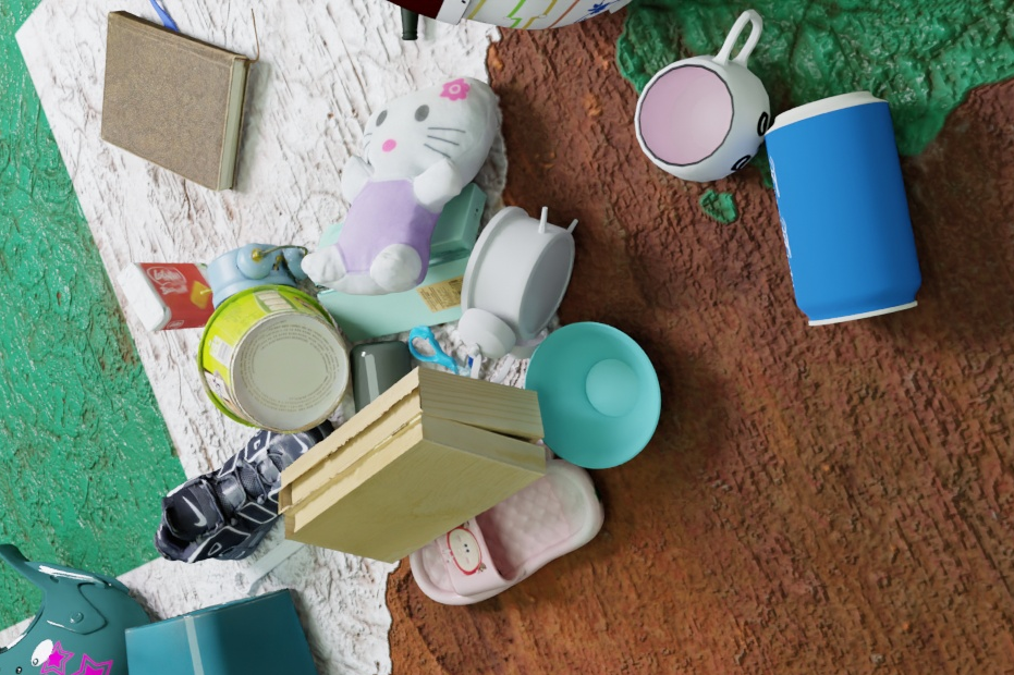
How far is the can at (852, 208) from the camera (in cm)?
68.6
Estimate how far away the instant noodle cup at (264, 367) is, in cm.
96.6
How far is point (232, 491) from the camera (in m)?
1.010
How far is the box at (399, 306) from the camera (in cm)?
94.7
